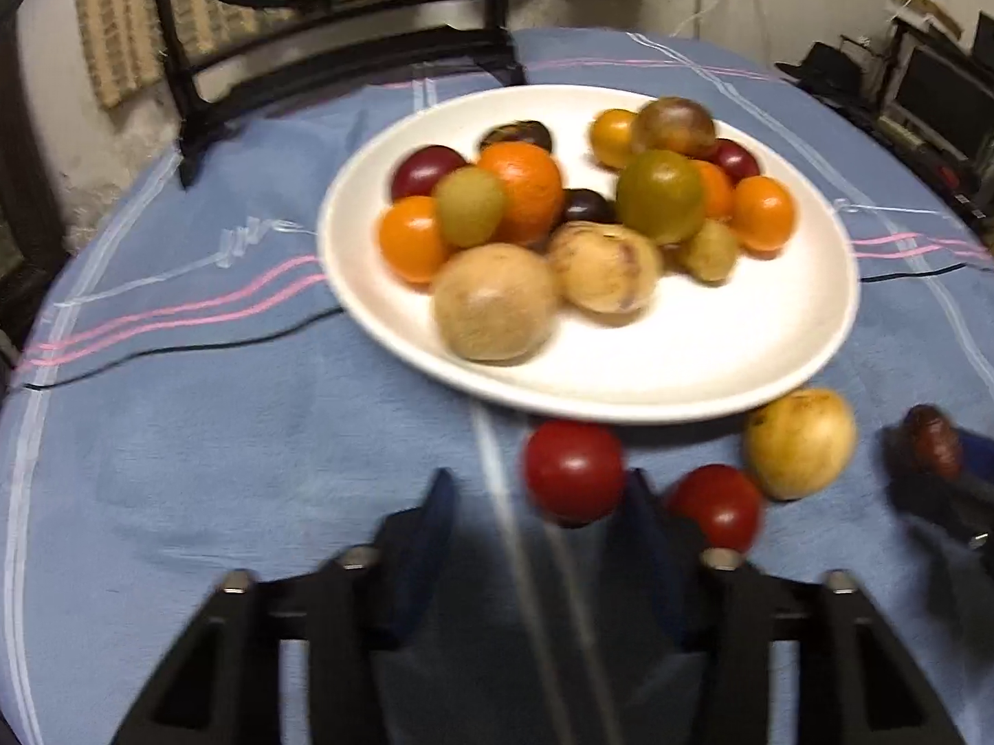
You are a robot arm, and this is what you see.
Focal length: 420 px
Q1. Someone faces the lens and wants the red tomato at (x=572, y=470). Starting from the yellow fruit at (x=799, y=442), which way should they reach, their right or left?
A1. right

Q2. After the red tomato at (x=572, y=470) and the yellow fruit at (x=799, y=442) trade places, the red tomato at (x=572, y=470) ends up on which side of where it started in the image, right or left?
A2. right

